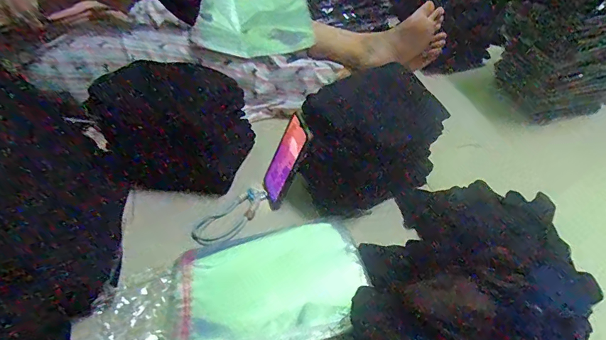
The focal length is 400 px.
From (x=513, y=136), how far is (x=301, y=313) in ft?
2.381

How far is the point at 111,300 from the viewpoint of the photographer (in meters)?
0.588

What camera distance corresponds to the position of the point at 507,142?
0.962 metres

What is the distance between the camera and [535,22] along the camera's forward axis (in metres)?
0.838

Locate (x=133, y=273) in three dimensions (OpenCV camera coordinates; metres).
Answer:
(-0.252, 0.158, 0.628)

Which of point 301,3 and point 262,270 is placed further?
point 301,3

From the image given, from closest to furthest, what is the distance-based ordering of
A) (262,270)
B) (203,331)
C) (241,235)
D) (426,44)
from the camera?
(203,331) → (262,270) → (241,235) → (426,44)

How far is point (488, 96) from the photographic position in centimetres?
95.5

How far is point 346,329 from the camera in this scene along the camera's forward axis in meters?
0.537

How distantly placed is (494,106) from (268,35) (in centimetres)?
57.0

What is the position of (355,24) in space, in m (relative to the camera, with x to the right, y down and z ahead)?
(0.144, -0.386, 1.071)

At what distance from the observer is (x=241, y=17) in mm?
905

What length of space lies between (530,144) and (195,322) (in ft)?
2.814

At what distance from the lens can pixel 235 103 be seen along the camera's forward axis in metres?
0.788

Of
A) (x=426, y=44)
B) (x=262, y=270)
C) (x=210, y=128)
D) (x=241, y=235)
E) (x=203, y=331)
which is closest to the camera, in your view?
(x=203, y=331)

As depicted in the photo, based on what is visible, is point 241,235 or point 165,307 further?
point 241,235

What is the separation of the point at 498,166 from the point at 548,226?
42.2cm

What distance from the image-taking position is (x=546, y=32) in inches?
32.55

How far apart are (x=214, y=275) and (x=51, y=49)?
0.558m

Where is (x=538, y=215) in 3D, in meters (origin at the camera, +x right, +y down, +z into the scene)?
(0.387, 0.075, 0.605)

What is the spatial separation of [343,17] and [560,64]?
53.7 cm

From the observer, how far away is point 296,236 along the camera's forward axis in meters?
0.657

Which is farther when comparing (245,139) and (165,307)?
(245,139)
